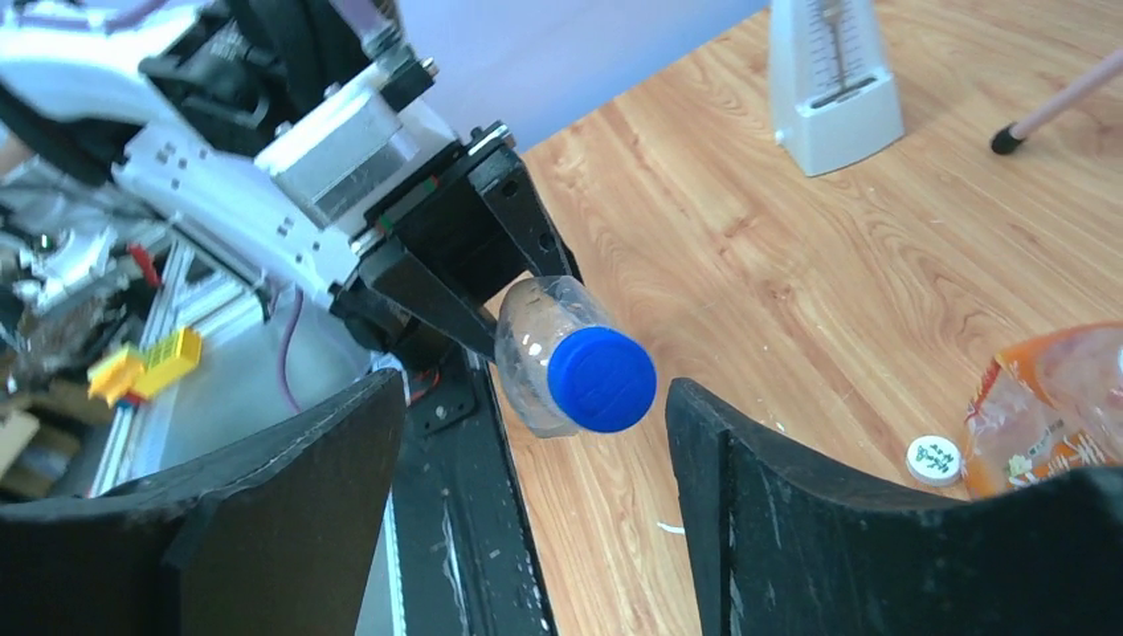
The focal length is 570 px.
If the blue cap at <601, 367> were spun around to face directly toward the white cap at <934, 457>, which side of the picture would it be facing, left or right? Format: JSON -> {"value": "right"}
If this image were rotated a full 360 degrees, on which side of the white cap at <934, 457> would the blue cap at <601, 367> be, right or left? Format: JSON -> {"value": "left"}
